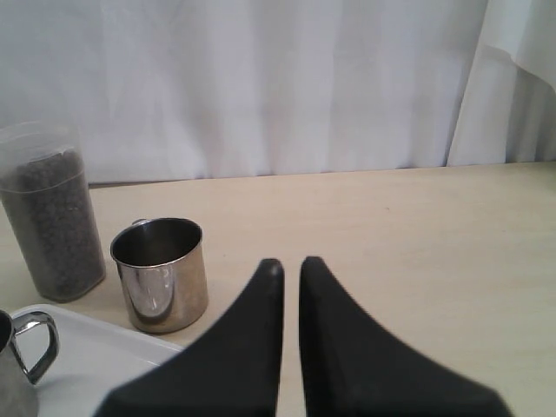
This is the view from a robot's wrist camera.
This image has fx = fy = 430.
(1) How far off is the container at <45, 199> from whoever took this picture?
Solution: approximately 15.6 inches
(2) will need to grip the table mug at <157, 254>, how wide is it
Solution: approximately 3.0 inches
(3) At what distance from the camera does the table mug at <157, 254> appear?
Solution: approximately 17.4 inches
(4) In the real world, how long is the table mug at <157, 254>?
Solution: approximately 4.3 inches
(5) Tell me how far into the scene the tray at <102, 355> sits, measured from the camera.
Solution: approximately 15.0 inches
